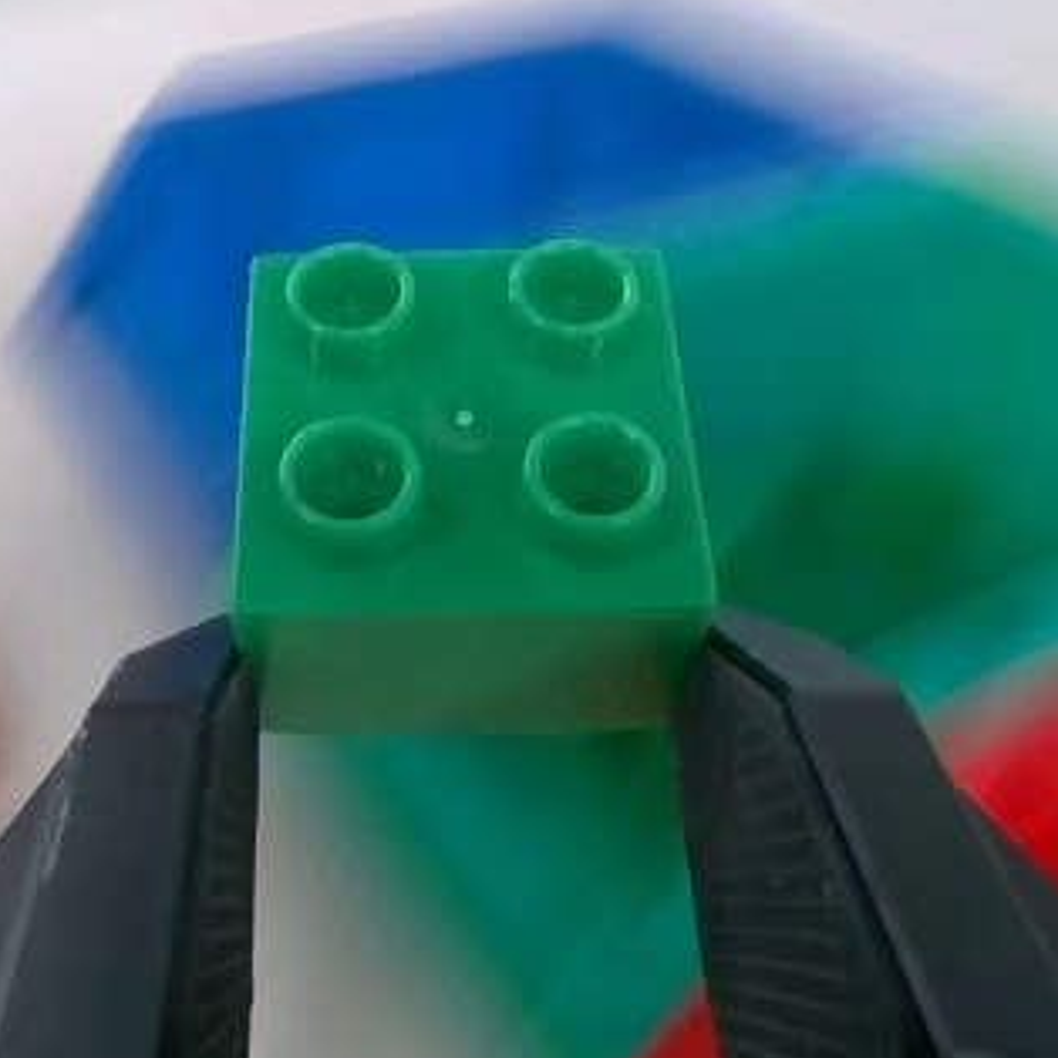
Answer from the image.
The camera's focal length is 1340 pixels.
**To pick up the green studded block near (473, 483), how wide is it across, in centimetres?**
3.2

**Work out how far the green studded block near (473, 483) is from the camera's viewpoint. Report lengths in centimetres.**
9.3

